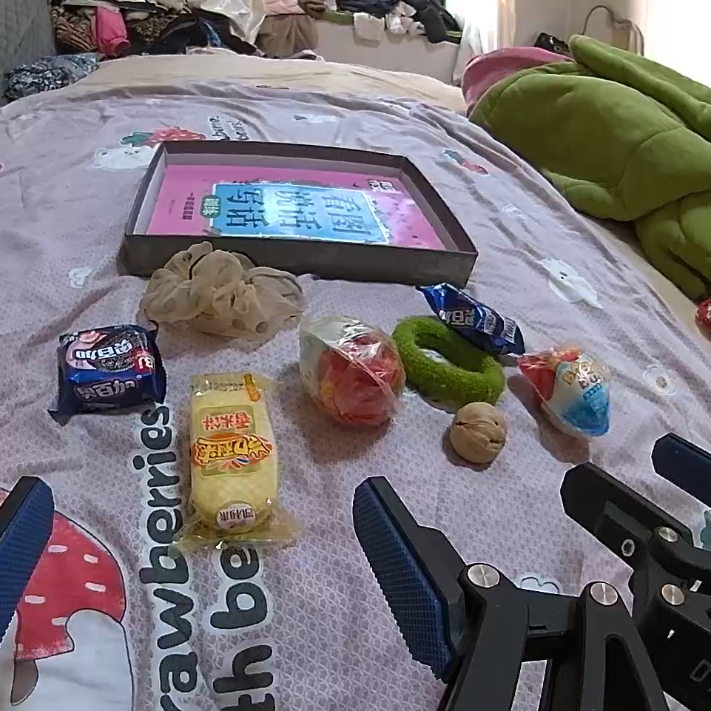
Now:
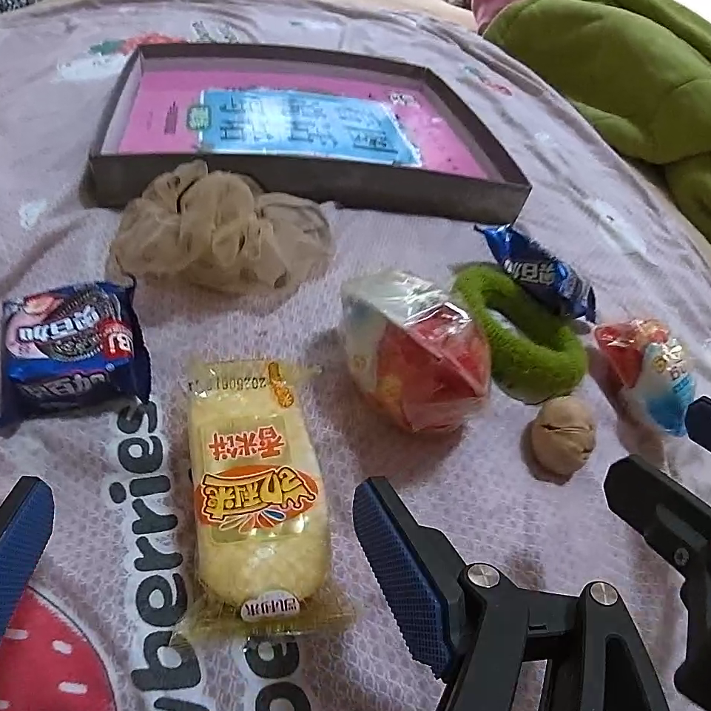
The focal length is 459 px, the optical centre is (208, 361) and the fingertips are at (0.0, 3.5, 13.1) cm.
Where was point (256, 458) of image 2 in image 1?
[233, 429]
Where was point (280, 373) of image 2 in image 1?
[252, 381]
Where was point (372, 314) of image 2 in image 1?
[316, 342]
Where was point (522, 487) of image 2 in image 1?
[440, 467]
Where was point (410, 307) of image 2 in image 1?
[341, 335]
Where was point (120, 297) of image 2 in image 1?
[147, 335]
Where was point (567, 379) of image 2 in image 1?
[481, 392]
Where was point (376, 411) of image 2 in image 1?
[322, 412]
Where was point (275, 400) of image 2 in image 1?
[248, 397]
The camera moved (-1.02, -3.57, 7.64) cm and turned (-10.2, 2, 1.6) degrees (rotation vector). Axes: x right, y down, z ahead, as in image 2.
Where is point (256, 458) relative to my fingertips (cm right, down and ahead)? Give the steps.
Same point in image 1: (233, 429)
Lens distortion: small
Without the rotation = (233, 429) rotated by (10.2, -2, -1.6) degrees = (217, 346)
Shift in y = 346 − 458 = -112 px
Pixels from centre = 346 − 361 = -15 px
Depth = (focal length × move down − pixels from centre × move ahead) / shift = (459 × (-3.57) − (-15) × 7.64) / (-112) = (-1638.63 − (-114.6)) / (-112) = -1524.03 / (-112) = 13.6 cm
Right of the camera = (x − centre x) × depth / focal length = (256 − 208) × 13.6 / 459 = 1.4 cm
Down from the camera = (y − centre y) × depth / focal length = (458 − 361) × 13.6 / 459 = 2.9 cm
Offset = (right, down, depth) − fingertips = (1.4, 2.9, 13.6) − (0.0, 3.5, 13.1) = (1.4, -0.6, 0.5) cm
Would the fingertips close on that exact spot? maybe
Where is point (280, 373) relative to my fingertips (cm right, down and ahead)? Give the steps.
Same point in image 1: (252, 381)
Lens distortion: small
Without the rotation = (252, 381) rotated by (10.2, -2, -1.6) degrees = (236, 298)
Shift in y = 298 − 373 = -75 px
Pixels from centre = 298 − 361 = -63 px
Depth = (focal length × move down − pixels from centre × move ahead) / shift = (459 × (-3.57) − (-63) × 7.64) / (-75) = (-1638.63 − (-481.32)) / (-75) = -1157.31 / (-75) = 15.4 cm
Right of the camera = (x − centre x) × depth / focal length = (280 − 208) × 15.4 / 459 = 2.4 cm
Down from the camera = (y − centre y) × depth / focal length = (373 − 361) × 15.4 / 459 = 0.4 cm
Offset = (right, down, depth) − fingertips = (2.4, 0.4, 15.4) − (0.0, 3.5, 13.1) = (2.4, -3.1, 2.3) cm
Would the fingertips close on that exact spot? no
